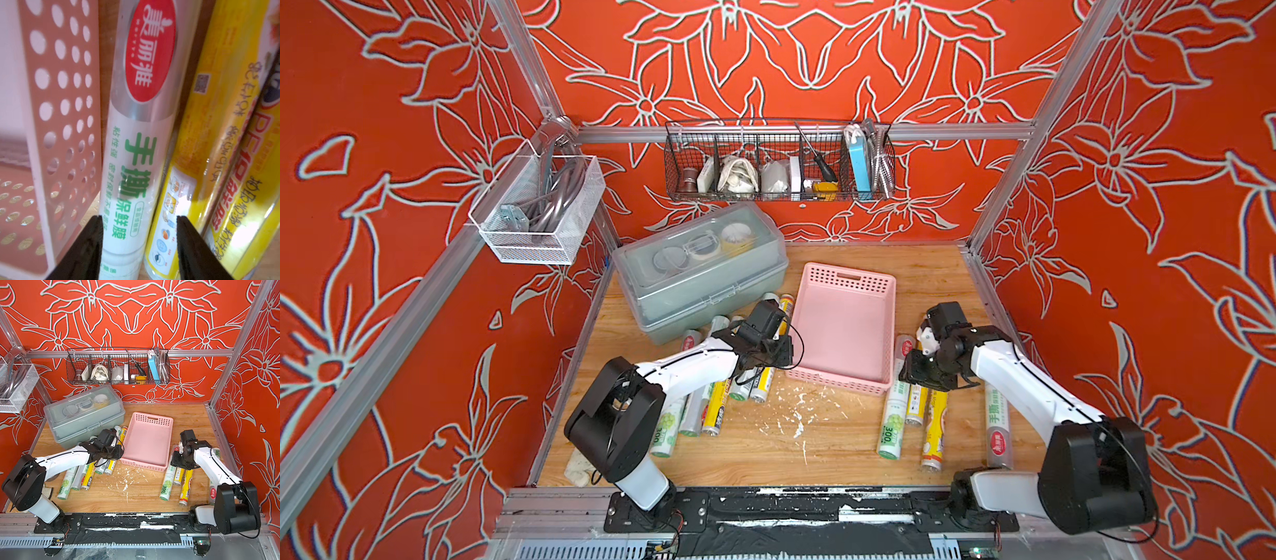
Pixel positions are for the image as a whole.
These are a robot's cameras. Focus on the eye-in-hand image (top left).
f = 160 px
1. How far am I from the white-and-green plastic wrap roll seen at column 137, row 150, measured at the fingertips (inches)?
About 1.7 inches
